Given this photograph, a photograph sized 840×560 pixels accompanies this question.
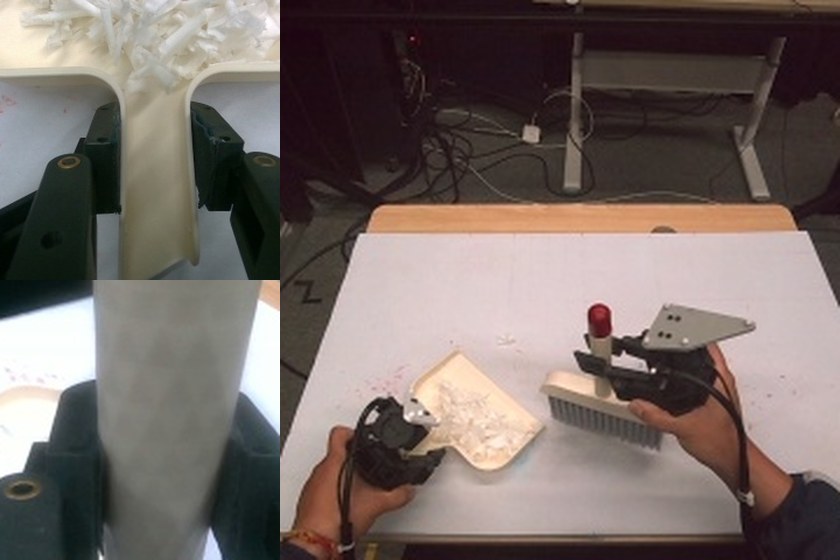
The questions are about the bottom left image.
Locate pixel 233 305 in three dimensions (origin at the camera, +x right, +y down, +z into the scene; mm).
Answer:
(13, -16, 65)

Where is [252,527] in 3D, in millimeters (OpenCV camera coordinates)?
(20, 19, 82)

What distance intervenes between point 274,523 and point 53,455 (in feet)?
0.130

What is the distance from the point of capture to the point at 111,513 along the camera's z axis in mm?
90

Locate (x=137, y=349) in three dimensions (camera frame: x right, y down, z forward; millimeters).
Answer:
(0, -11, 68)

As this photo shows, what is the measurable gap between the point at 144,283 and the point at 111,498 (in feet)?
0.143

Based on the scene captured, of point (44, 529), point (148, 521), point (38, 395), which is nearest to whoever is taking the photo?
point (44, 529)

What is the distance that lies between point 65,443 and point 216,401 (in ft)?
0.090

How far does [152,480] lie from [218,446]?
0.043 feet

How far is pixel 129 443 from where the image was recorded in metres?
0.078

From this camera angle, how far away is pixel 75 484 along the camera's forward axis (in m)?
0.078

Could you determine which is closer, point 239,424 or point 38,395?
point 239,424

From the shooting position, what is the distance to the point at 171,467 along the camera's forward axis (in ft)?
0.258

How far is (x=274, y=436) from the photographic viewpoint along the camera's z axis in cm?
8.4

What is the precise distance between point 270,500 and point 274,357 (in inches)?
15.15

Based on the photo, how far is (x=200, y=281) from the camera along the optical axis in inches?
2.39

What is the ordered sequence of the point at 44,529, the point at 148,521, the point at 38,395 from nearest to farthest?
the point at 44,529 → the point at 148,521 → the point at 38,395

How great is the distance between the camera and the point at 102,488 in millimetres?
89

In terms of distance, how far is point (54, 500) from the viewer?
69mm

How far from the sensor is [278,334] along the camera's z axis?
476 millimetres

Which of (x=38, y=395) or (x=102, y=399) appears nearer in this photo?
(x=102, y=399)
